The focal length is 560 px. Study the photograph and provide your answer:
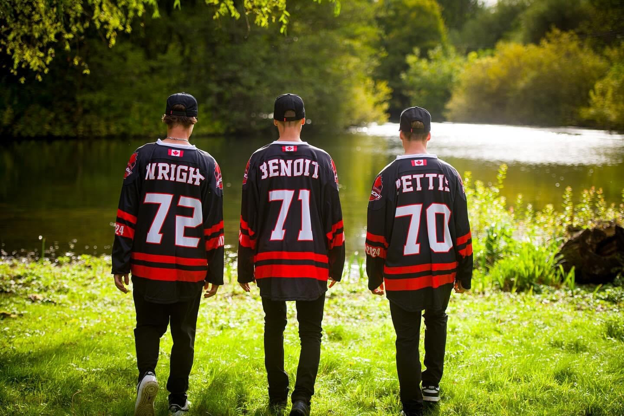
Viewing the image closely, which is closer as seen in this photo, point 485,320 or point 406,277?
point 406,277

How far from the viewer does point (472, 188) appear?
53.0ft

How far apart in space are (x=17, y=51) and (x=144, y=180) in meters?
4.88

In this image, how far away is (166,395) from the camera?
144 inches

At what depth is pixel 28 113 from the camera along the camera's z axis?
96.4 feet

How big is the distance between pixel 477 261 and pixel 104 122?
27.8 meters

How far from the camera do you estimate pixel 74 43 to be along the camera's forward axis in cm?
3195

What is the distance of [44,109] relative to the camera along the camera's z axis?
29.8 meters

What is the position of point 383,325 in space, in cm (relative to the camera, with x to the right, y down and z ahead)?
(70, 115, 553)

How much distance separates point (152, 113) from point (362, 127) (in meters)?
17.6

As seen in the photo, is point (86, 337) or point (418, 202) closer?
point (418, 202)

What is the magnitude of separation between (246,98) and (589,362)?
32.4 metres

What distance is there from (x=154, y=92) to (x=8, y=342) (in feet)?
103

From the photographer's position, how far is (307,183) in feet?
11.0

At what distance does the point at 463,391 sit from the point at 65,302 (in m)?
4.50

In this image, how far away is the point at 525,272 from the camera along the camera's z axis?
734 cm

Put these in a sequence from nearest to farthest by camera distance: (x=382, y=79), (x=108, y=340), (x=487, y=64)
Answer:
(x=108, y=340)
(x=487, y=64)
(x=382, y=79)

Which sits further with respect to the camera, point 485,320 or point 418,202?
point 485,320

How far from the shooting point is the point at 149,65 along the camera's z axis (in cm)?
3394

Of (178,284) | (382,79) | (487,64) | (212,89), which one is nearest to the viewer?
(178,284)

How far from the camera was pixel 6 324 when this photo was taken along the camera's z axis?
506 cm

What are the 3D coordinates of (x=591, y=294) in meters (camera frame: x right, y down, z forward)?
(3.34, 1.04, 6.75)

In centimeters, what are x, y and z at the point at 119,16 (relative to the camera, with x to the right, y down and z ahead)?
(-265, -264, 778)
